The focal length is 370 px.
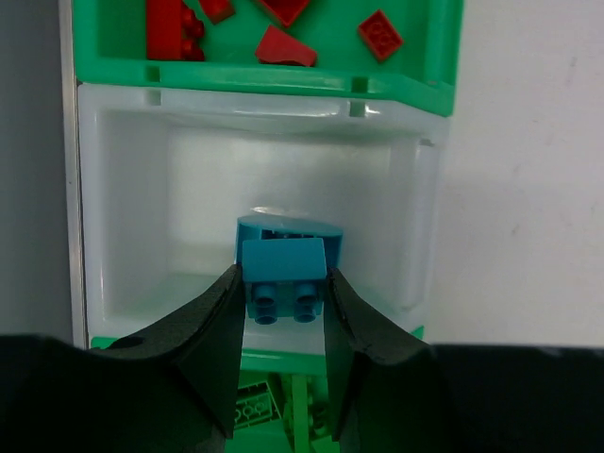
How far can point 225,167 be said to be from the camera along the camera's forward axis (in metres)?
0.240

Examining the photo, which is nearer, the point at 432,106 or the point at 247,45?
the point at 432,106

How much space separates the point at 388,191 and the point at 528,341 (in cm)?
14.6

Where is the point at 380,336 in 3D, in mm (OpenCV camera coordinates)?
(17, 23, 79)

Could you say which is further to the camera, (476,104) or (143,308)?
(476,104)

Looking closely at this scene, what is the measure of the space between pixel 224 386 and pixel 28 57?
0.855 feet

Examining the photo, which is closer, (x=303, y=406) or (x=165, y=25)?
(x=165, y=25)

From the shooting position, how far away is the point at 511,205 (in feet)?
0.779

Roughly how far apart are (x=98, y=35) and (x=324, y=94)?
0.329 feet

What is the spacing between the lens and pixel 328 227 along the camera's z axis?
0.227m

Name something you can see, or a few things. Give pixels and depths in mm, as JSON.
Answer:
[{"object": "teal-blue lego", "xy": [281, 271], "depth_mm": 138}, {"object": "green bin", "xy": [414, 57], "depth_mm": 199}, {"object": "white bin", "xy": [131, 188], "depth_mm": 190}]

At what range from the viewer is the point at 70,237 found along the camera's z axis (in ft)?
0.907

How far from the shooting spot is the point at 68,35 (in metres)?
0.248

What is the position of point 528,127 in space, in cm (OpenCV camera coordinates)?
(14.2, -6.3, 22.8)

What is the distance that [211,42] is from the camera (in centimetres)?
22.4

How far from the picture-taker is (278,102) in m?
0.159

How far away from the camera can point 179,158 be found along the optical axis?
240mm

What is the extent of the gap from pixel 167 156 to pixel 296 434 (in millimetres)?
200
